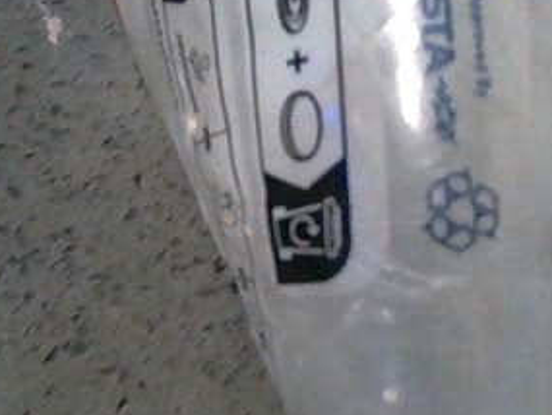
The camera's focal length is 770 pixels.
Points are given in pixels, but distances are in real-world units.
The distance of pixel 26,72 from pixel 66,414 is about 6.1 centimetres.
The distance of pixel 57,408 from pixel 219,319 is about 3.4 centimetres.
The distance of pixel 210,295 from pixel 53,200 is about 3.4 centimetres.
The distance between the lens and pixel 53,200 is 13.7 centimetres.
Pixel 66,414 lies at roughly 14.2 centimetres from the camera.
Measured from the camera, pixel 57,408 is 14.1 centimetres away.
From the lens, pixel 117,194 is about 14.1 centimetres away.
